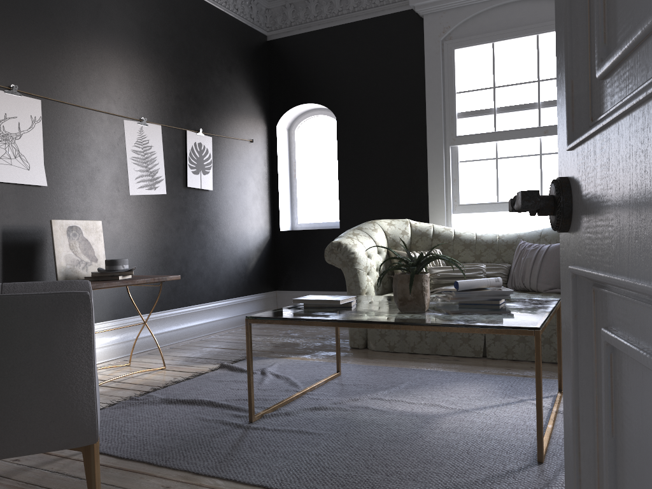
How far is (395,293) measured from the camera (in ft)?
9.70

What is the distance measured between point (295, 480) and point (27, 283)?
1483 mm

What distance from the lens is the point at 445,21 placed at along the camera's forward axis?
5926mm

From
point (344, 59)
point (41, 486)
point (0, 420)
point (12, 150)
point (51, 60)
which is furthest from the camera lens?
point (344, 59)

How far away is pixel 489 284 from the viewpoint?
312 centimetres

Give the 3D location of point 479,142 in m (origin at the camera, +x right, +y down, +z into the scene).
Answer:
(1.59, -1.18, 5.85)

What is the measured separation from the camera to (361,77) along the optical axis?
6.52 m

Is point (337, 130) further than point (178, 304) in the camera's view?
Yes

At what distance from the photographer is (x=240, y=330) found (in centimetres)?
609

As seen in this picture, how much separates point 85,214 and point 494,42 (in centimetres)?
427

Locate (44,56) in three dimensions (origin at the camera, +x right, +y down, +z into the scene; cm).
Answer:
(-212, -150, 426)

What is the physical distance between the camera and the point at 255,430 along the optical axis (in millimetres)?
2826

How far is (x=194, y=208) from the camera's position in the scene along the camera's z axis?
18.9ft

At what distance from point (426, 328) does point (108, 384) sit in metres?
2.45

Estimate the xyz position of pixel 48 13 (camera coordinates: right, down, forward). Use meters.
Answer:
(-2.11, -1.84, 4.29)

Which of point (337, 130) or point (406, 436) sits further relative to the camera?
point (337, 130)

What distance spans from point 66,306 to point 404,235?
3.93 metres

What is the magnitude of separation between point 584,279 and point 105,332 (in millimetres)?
4559

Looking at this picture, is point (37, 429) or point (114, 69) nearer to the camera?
point (37, 429)

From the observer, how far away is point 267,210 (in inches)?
276

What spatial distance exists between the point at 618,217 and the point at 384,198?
234 inches

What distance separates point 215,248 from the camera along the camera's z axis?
6072 mm

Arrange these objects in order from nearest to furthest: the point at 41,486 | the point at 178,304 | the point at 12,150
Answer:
1. the point at 41,486
2. the point at 12,150
3. the point at 178,304
